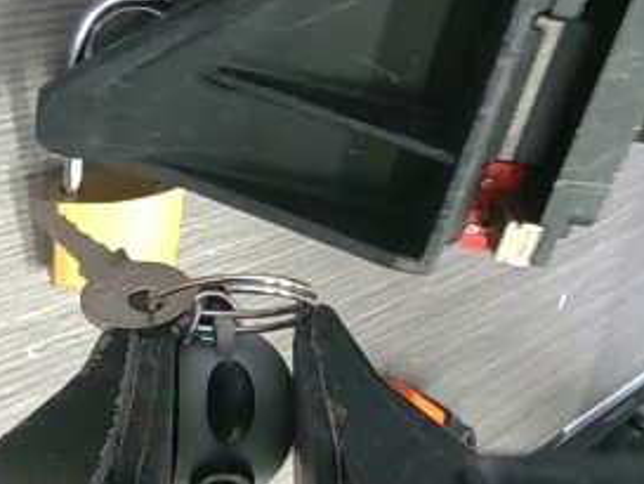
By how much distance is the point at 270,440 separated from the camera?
5.11 inches

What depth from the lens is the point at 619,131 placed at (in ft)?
0.506

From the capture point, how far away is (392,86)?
0.517 feet

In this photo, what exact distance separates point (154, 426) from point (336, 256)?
0.672 feet

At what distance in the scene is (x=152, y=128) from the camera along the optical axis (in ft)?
0.561

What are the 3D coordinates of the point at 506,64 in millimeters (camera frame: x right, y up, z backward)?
(29, 28, -149)

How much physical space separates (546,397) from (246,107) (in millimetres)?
355

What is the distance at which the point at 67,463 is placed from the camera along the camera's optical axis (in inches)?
3.21

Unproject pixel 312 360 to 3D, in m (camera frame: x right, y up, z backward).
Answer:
(-0.001, -0.014, -0.114)

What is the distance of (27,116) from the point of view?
0.640ft

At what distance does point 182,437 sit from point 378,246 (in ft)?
0.182

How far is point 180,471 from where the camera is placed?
126 mm

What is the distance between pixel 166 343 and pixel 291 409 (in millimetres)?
22

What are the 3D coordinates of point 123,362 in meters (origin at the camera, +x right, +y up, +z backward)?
(-0.024, -0.014, -0.111)

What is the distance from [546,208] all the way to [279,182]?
4.7 centimetres

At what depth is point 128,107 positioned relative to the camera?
0.556 ft

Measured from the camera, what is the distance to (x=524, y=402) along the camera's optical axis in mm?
463
